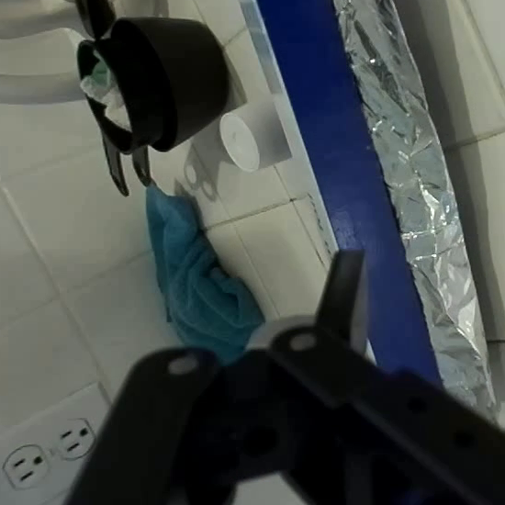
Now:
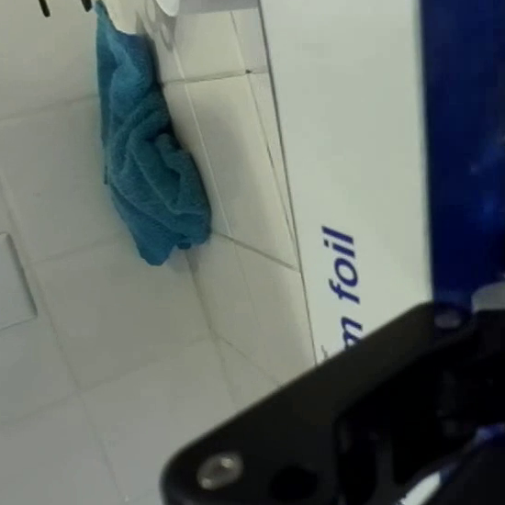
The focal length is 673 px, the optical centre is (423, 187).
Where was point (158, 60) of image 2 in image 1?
[201, 211]
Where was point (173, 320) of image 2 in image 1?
hidden
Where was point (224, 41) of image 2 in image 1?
[267, 183]
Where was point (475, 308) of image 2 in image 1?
moved
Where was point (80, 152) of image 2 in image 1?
[142, 301]
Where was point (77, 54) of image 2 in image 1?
[126, 222]
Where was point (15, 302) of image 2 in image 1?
hidden
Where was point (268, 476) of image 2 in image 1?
on the gripper
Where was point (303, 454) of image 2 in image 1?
on the gripper
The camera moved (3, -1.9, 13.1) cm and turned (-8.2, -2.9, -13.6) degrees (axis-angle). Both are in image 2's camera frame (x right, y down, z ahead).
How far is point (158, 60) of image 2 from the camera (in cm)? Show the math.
In image 1: (201, 211)
Lens distortion: small
With the camera's turn undone = (201, 211) rotated by (8.2, 2.9, 13.6) degrees = (248, 67)
Disparity in x = 248 - 158 = 90 px
Pixels from centre = 248 - 423 = -175 px
Depth = (focal length * move right - pixels from centre * move ahead) / disparity = (673 * 3 - (-175) * 13.1) / 90 = (2019 - (-2292.5)) / 90 = 4311.5 / 90 = 47.9 cm
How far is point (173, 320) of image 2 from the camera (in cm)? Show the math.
In image 1: hidden, so can't triangulate
Depth ~ 60.2 cm
